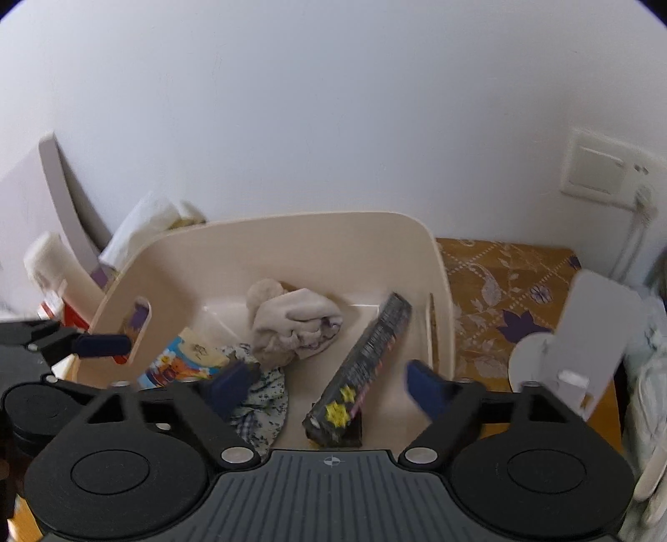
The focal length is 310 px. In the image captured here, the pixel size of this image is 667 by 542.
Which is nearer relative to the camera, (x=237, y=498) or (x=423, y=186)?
(x=237, y=498)

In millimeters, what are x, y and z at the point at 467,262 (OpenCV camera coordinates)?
(184, -28, 375)

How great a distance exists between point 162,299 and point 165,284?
0.020 meters

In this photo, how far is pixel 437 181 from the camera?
37.0cm

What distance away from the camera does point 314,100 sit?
305 mm

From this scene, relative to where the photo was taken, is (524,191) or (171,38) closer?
(171,38)

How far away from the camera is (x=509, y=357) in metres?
0.270

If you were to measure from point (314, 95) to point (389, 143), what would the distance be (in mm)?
110

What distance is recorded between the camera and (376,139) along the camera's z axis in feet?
1.135

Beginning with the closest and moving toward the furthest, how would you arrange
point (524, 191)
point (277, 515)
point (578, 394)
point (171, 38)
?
1. point (277, 515)
2. point (578, 394)
3. point (171, 38)
4. point (524, 191)

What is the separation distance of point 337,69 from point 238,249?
0.223 metres

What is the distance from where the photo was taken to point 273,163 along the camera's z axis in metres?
0.356

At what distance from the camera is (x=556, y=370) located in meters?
0.185

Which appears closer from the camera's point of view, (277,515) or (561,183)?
(277,515)

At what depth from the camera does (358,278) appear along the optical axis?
315 mm

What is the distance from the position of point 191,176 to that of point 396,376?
33.6 cm

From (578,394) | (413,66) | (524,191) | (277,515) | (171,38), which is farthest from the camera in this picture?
(524,191)

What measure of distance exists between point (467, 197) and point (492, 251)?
0.080 metres

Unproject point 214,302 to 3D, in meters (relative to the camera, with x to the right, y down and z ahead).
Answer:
(-0.130, 0.021, 0.342)

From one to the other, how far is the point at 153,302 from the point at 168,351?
0.103 metres

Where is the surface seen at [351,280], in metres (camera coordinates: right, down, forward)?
(0.026, -0.004, 0.319)

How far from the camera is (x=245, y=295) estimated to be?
0.336 metres

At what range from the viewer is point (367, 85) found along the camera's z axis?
0.296 metres
